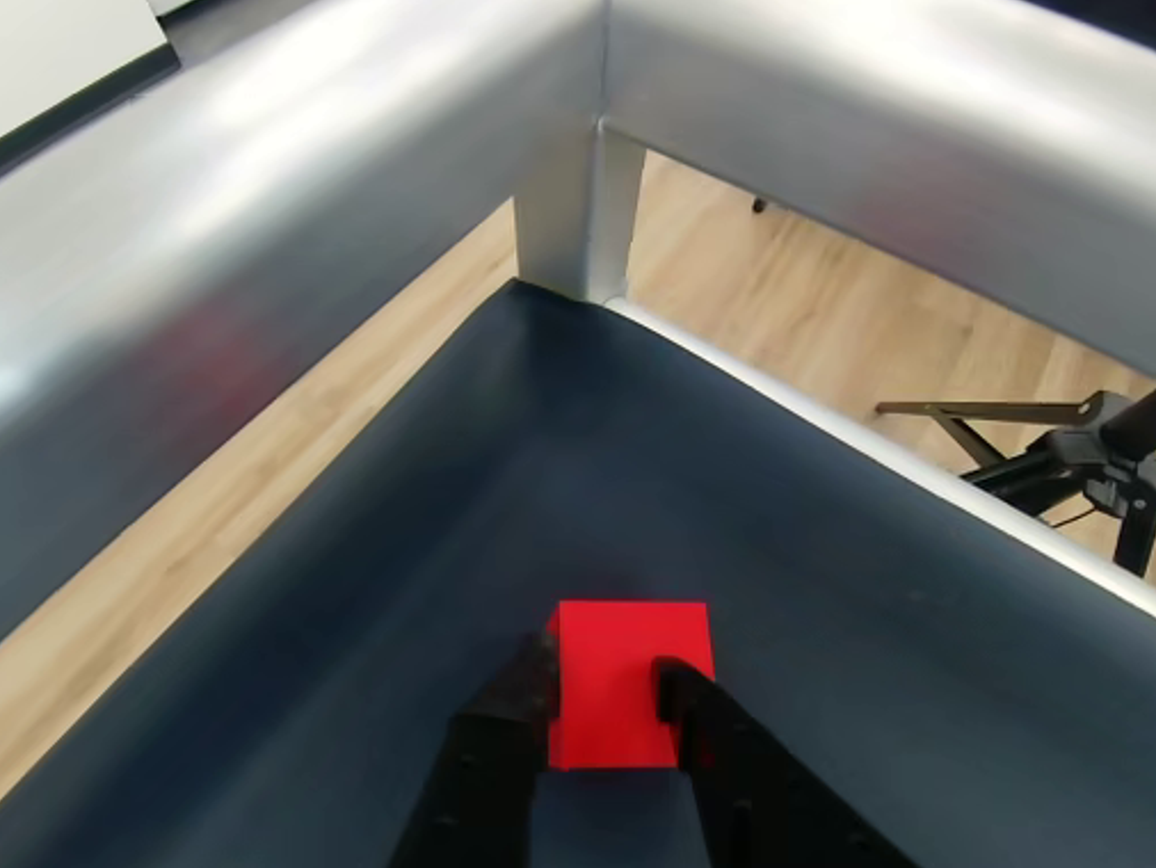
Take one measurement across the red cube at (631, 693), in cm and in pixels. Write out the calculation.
Physical size ~ 3.2 cm
Edge pixels: (630, 769), (633, 600)
Size in the image = sqrt((633 - 630)**2 + (769 - 600)**2) = 169 px
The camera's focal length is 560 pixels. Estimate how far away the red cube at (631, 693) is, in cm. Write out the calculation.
Distance = focal length * physical size / size in the image = 560 * 3.2 / 169 = 10.6 cm
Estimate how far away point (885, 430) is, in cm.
99.6
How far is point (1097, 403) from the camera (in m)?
0.43
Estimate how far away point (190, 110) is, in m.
0.07
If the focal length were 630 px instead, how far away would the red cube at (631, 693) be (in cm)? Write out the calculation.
Distance = focal length * physical size / size in the image = 630 * 3.2 / 169 = 11.9 cm
